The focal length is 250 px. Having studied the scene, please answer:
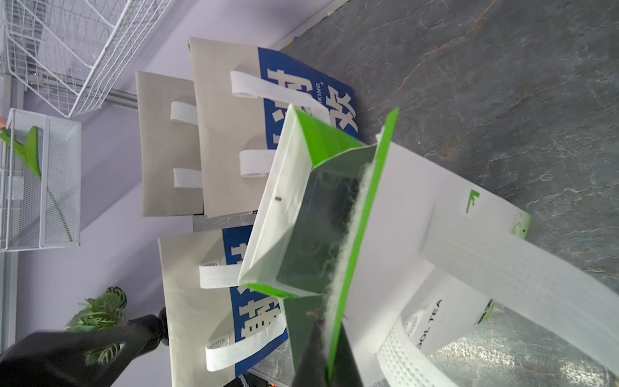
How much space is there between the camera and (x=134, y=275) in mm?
741

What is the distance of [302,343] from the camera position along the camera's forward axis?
11.8 centimetres

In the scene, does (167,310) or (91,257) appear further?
(91,257)

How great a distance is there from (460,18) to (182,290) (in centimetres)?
50.8

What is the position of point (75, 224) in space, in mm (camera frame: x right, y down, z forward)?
(-509, 64, 570)

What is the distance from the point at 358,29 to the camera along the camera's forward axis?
1.458ft

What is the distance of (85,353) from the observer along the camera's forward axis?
7.22 inches

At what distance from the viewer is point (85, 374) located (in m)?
0.18

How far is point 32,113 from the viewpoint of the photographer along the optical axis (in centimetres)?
54.4

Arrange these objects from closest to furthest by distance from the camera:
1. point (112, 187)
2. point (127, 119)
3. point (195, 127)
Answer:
point (195, 127) < point (112, 187) < point (127, 119)

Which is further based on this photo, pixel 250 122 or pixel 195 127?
pixel 195 127

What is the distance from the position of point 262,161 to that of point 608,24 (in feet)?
1.30

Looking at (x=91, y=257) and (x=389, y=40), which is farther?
(x=91, y=257)

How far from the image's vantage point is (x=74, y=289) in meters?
0.66

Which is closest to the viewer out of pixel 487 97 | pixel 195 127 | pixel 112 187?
pixel 487 97

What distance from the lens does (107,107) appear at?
2.559 ft

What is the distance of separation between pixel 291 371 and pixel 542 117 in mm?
605

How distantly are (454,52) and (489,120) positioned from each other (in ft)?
0.35

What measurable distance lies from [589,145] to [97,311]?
920 millimetres

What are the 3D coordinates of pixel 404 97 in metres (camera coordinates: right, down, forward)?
(0.153, -0.143, 0.387)

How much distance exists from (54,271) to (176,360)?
57.0cm

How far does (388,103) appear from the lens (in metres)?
0.40

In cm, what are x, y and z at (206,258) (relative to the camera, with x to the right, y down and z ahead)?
(-14.0, 8.3, 34.5)
